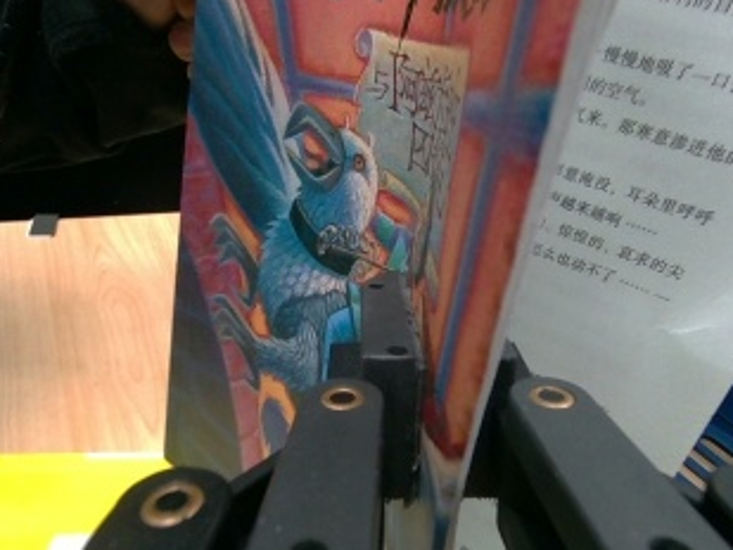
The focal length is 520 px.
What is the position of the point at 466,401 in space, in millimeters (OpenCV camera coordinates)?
(14, 18, 72)

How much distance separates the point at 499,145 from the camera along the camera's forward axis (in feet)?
0.208

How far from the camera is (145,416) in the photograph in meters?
0.317

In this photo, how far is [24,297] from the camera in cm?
39.9

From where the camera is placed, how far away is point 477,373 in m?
0.070

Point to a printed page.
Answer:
(677, 207)

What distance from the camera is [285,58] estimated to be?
0.431 feet

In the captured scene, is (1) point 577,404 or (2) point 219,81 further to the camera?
(2) point 219,81

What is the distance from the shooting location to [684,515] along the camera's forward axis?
49mm

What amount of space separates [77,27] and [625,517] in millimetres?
260

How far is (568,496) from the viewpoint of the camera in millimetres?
52

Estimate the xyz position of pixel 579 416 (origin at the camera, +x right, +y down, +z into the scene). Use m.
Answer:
(0.028, 0.018, 0.067)

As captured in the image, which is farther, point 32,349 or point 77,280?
point 77,280

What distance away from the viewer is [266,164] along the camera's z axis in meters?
0.149

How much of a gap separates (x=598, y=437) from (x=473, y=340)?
0.019 metres

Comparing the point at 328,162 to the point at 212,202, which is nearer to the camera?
the point at 328,162

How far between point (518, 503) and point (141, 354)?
34.7 cm

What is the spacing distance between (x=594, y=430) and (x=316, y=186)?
0.092 metres
